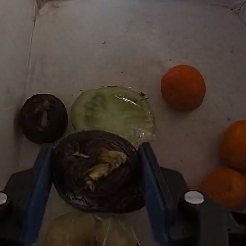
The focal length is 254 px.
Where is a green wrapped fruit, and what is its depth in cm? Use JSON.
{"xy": [115, 112], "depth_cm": 18.2}
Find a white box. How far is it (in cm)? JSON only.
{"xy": [139, 33], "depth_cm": 25.0}
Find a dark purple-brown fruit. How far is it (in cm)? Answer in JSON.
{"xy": [98, 172], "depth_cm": 10.0}
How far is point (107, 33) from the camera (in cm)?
25.0
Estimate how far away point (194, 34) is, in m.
0.251
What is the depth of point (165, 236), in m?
0.068
